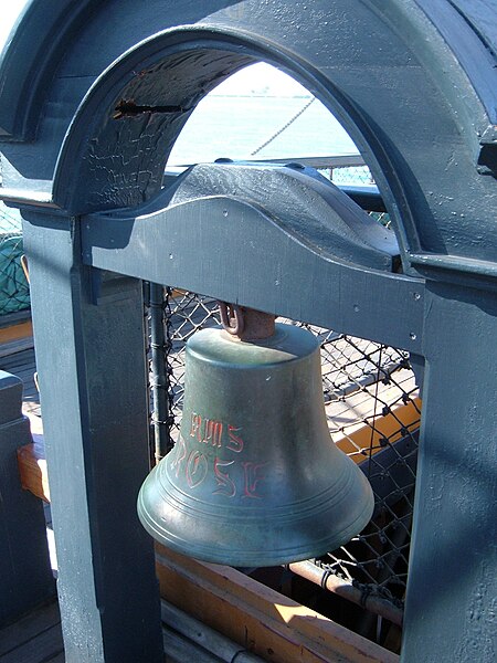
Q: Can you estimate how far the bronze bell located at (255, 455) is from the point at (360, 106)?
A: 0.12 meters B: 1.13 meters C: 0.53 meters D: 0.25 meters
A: C
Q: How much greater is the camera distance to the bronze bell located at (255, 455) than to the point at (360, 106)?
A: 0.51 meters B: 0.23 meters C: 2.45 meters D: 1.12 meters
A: B
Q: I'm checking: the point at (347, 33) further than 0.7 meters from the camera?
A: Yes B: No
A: A
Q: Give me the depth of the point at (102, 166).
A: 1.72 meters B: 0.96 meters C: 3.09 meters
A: A
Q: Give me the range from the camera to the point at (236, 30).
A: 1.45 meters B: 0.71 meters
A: A
